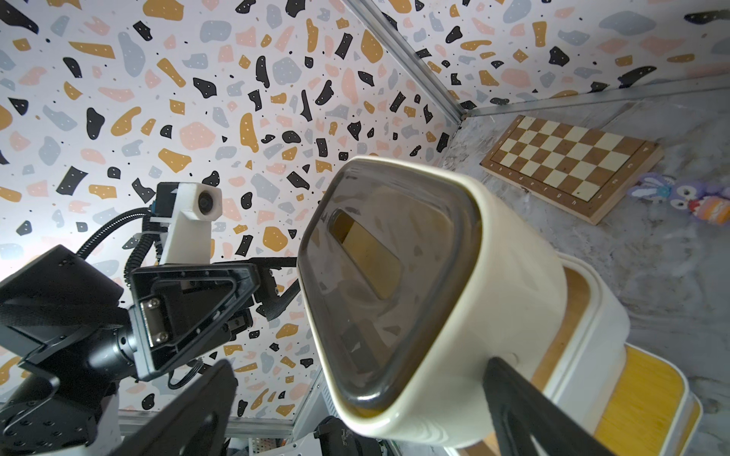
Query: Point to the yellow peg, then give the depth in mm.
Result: I don't see a yellow peg.
